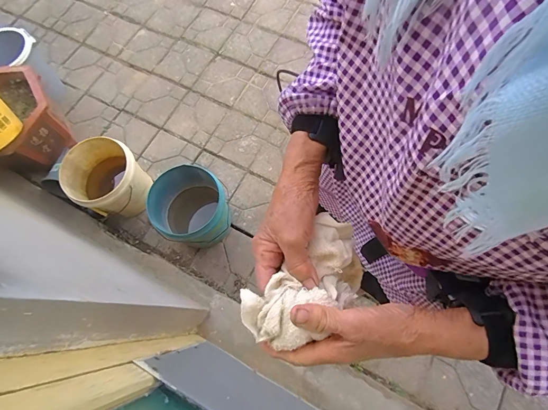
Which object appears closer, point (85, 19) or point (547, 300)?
point (547, 300)

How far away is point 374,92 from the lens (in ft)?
0.950

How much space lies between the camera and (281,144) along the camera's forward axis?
57.63 inches

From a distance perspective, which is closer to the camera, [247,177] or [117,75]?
[247,177]

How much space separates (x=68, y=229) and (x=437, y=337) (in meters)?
1.292

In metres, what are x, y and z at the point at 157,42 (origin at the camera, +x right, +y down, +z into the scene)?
(-0.599, -0.840, 1.727)

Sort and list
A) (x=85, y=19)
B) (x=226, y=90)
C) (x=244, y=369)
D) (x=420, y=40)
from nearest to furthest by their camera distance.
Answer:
(x=420, y=40) < (x=244, y=369) < (x=226, y=90) < (x=85, y=19)

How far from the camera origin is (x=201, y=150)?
1.487 m

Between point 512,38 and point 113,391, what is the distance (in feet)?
2.025

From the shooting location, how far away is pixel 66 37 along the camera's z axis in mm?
1780

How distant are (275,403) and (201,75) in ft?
4.604

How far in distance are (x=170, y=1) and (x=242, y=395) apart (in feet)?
6.343

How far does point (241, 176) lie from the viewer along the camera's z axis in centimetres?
143.0

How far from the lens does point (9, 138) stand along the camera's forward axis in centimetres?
117.0

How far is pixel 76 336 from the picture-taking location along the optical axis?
549 millimetres

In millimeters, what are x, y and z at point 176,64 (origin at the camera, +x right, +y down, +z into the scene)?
(-483, -698, 1657)

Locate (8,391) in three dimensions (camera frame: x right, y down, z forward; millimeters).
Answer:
(-303, 214, 382)

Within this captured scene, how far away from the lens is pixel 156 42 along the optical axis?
1.730 meters

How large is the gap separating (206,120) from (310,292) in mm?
1345

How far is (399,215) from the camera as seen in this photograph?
0.295 m

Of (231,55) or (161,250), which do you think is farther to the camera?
(231,55)

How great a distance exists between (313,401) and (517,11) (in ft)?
3.743

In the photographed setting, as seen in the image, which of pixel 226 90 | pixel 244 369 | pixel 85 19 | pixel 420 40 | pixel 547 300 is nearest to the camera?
pixel 420 40
